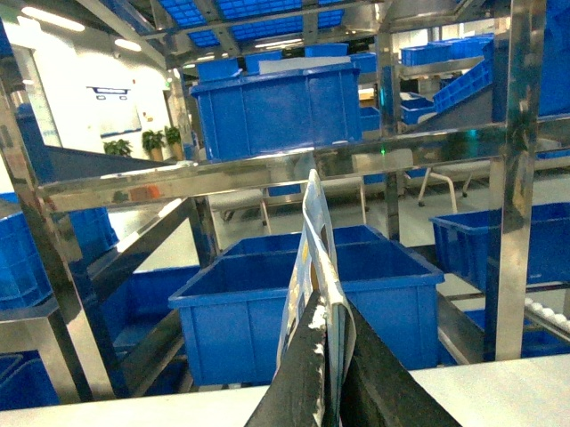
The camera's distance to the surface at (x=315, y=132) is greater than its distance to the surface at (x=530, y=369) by 0.23 m.
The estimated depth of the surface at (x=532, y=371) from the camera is 0.51 m.
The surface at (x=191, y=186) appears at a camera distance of 0.49 m.
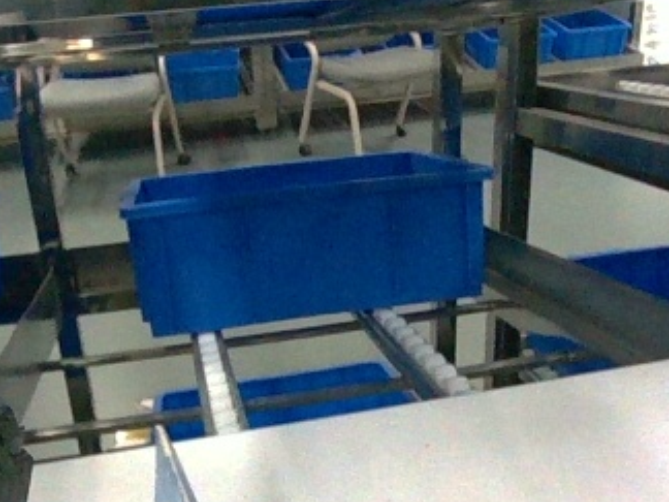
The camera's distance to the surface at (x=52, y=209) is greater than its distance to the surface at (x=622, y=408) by 0.59 m.
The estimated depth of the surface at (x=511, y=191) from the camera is 1.36 m.
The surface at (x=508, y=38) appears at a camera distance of 1.27 m.
